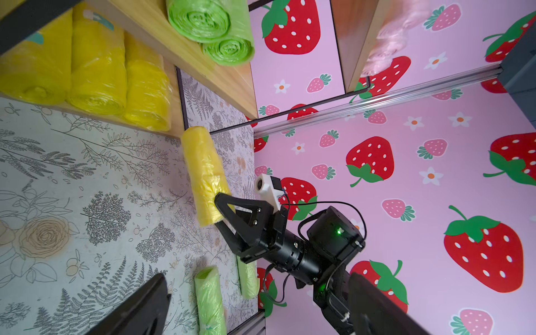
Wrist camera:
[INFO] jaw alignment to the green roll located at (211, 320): Left 9.3 centimetres, then down 29.5 centimetres.
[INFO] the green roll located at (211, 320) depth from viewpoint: 34.7 centimetres.
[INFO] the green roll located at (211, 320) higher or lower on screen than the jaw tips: Lower.
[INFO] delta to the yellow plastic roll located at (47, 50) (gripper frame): Left 19.3 centimetres, then up 10.5 centimetres, then forward 13.6 centimetres.
